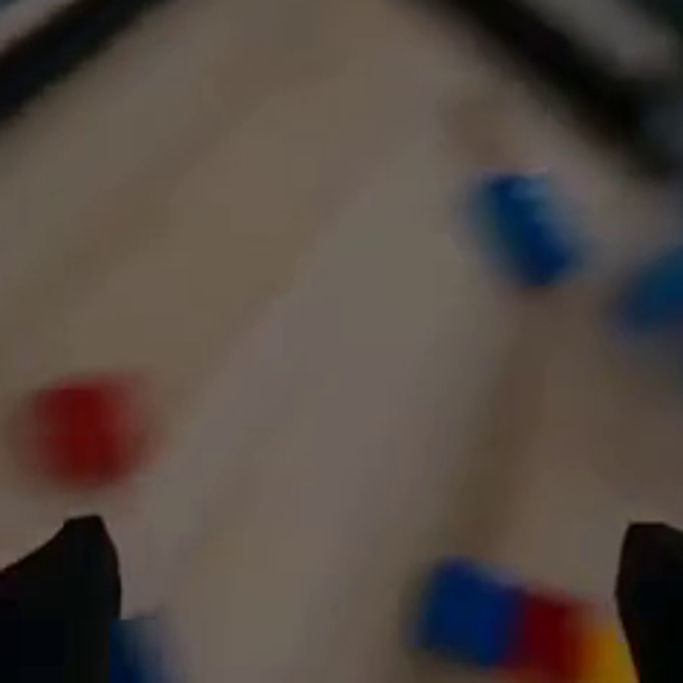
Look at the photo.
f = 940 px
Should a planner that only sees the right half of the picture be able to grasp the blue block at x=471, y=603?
yes
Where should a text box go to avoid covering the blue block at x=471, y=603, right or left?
left
